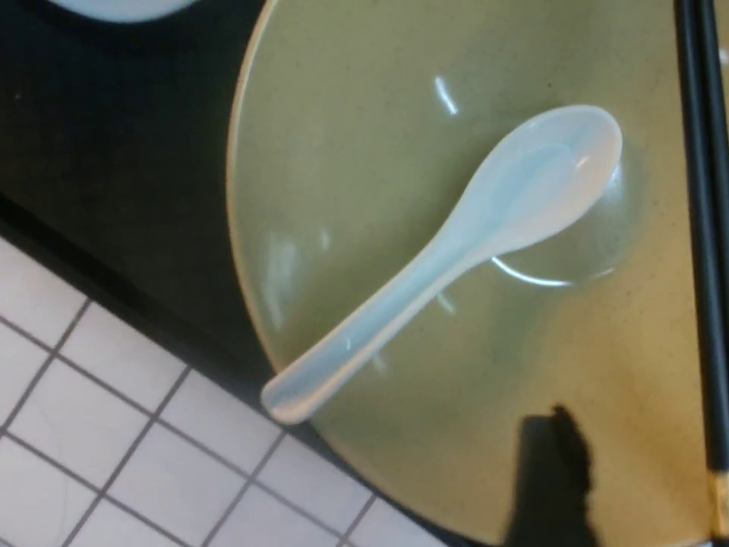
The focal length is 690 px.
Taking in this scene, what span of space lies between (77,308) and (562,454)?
244mm

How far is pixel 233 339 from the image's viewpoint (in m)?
0.292

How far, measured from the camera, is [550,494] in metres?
0.090

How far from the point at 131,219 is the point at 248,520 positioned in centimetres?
13.8

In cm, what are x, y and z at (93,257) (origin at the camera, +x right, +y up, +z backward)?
(-11.0, 0.7, -29.0)

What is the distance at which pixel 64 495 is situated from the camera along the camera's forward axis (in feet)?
0.997

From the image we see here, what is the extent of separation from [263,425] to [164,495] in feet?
0.172

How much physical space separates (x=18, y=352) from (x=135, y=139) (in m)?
0.102

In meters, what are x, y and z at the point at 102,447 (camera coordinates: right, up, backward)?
(-0.111, -0.074, -0.301)

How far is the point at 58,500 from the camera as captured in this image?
304mm

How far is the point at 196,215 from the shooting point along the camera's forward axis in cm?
28.6

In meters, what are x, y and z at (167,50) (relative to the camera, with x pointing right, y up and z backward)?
(-0.077, 0.088, -0.279)

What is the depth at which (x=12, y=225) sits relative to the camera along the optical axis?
290 millimetres

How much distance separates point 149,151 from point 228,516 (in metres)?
0.158

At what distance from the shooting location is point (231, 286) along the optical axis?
0.289m

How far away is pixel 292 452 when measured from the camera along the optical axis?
0.987 ft

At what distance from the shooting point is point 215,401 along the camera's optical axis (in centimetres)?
29.8
